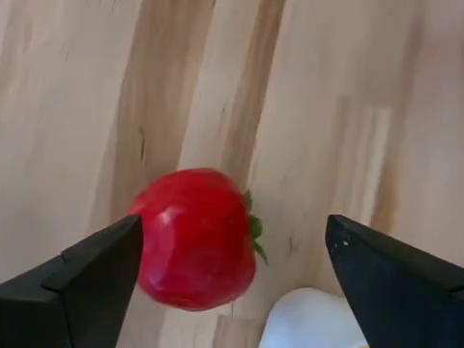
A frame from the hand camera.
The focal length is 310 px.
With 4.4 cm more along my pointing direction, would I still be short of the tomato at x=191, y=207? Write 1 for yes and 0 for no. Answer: 0
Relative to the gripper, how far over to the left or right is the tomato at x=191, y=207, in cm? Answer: left by 1.8 cm
